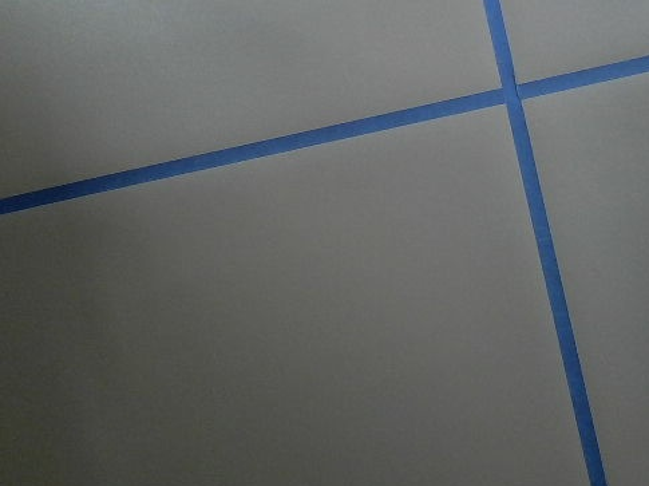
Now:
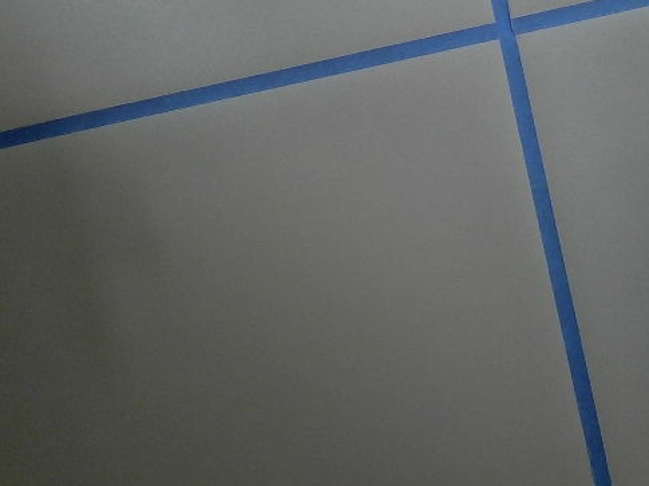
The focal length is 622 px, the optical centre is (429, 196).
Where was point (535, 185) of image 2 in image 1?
[541, 240]
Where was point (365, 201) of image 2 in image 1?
[380, 255]
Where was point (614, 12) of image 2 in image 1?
[613, 78]
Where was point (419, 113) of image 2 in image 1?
[430, 172]
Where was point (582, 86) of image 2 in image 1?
[584, 147]
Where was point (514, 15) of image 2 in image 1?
[520, 81]
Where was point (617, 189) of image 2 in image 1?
[618, 244]
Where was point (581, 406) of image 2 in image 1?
[587, 454]
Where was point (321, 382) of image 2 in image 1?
[337, 429]
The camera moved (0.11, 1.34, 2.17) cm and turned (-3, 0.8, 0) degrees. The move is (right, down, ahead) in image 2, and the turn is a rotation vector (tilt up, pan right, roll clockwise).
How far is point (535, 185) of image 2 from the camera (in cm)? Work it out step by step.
Match in image 1: (541, 240)
Lens distortion: small
With the camera's turn undone = (541, 240) rotated by (3, -0.8, 0) degrees = (532, 207)
Shift in y = 207 - 185 = 22 px
Pixels from centre = 207 - 196 = 11 px
Depth = (focal length · move down - pixels from centre · move ahead) / shift = (622 · 1.34 - 11 · 2.17) / 22 = (833.48 - 23.87) / 22 = 809.61 / 22 = 36.8 cm
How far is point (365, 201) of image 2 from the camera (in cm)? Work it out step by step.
Match in image 1: (380, 255)
Lens distortion: small
With the camera's turn undone = (380, 255) rotated by (3, -0.8, 0) degrees = (371, 222)
Shift in y = 222 - 201 = 21 px
Pixels from centre = 222 - 196 = 26 px
Depth = (focal length · move down - pixels from centre · move ahead) / shift = (622 · 1.34 - 26 · 2.17) / 21 = (833.48 - 56.42) / 21 = 777.06 / 21 = 37.0 cm
